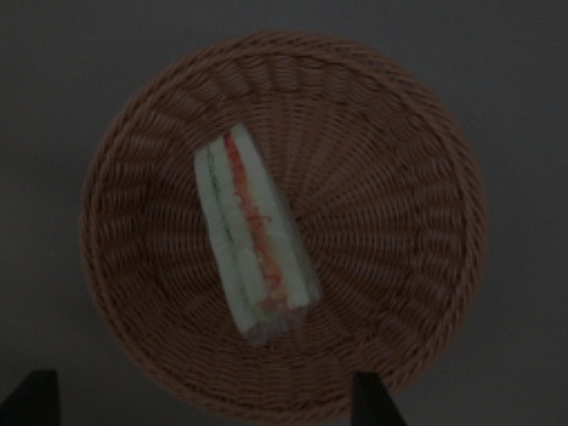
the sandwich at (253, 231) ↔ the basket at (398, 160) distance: 14.5 cm
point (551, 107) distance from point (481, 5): 9.6 cm
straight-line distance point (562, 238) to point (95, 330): 40.2 cm
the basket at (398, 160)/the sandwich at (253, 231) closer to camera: The sandwich
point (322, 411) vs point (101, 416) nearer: Point (322, 411)
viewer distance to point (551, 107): 40.2 cm
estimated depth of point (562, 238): 42.3 cm
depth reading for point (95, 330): 43.1 cm
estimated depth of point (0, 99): 39.0 cm
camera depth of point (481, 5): 38.6 cm
